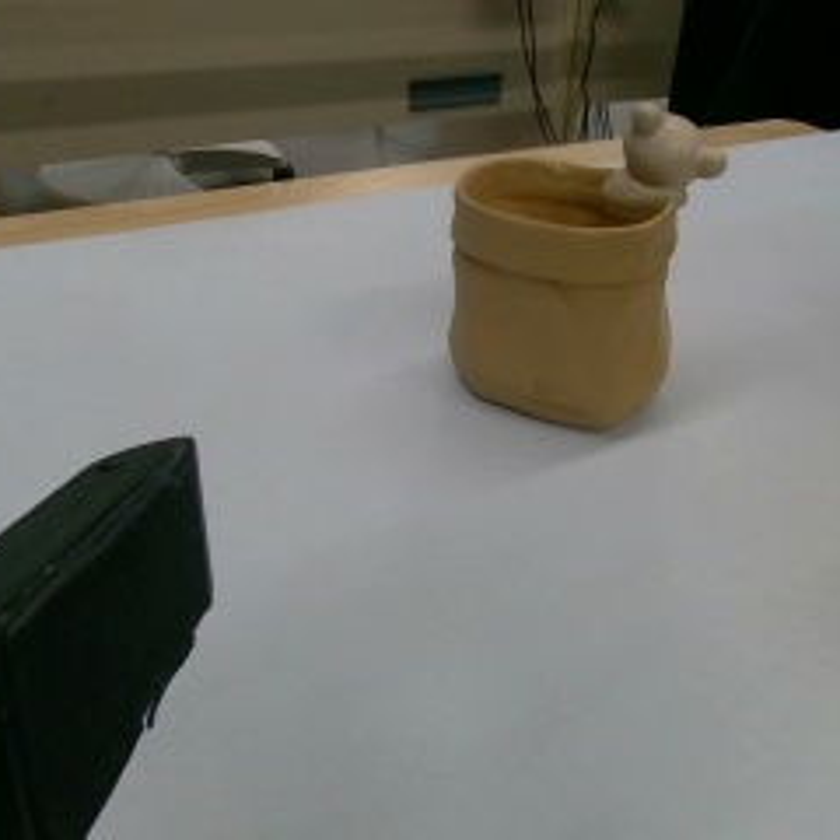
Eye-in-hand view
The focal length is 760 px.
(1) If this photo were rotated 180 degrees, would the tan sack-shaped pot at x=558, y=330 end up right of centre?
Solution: no
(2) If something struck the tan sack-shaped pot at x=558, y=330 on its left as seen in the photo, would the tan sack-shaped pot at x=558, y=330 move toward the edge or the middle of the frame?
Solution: the edge
